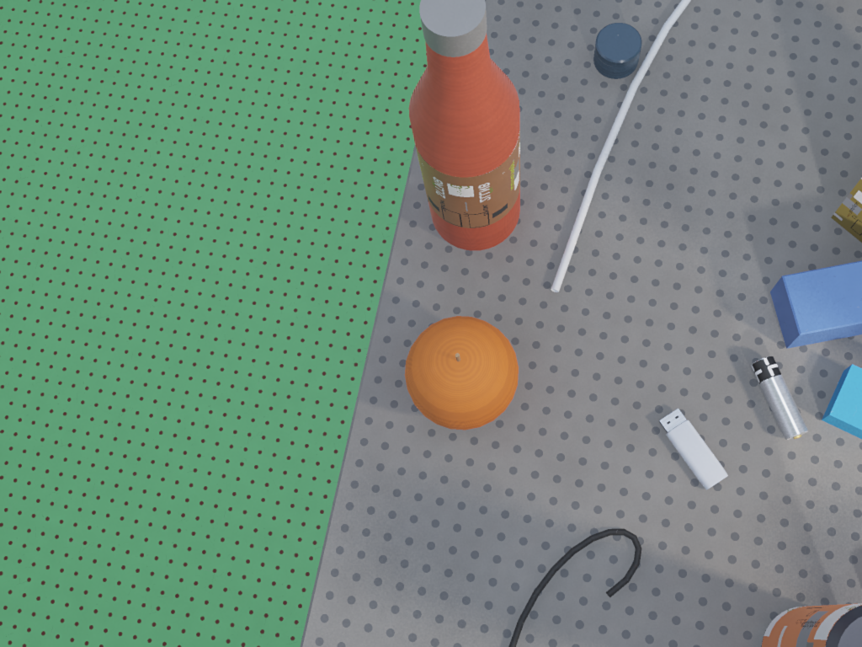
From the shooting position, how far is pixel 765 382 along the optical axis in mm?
610

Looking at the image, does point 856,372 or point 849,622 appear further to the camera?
point 856,372

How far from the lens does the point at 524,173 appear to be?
26.61 inches

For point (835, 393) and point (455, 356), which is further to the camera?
point (835, 393)

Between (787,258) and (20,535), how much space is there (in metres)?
1.07

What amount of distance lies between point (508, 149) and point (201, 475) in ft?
2.95

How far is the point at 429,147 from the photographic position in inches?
21.03

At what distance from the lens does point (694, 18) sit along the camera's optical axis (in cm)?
69.8

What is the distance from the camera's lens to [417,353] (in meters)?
0.59

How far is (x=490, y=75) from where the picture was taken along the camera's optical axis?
0.50m

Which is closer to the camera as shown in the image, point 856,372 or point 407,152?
point 856,372

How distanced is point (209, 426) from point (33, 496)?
0.25 metres

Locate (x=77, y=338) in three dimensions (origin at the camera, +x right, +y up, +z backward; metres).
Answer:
(-0.493, -0.021, -1.392)

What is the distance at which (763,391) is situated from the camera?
24.18 inches

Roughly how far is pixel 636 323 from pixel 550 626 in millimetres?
195

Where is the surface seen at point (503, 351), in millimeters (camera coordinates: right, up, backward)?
(43, -17, -588)

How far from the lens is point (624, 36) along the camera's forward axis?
0.67 metres
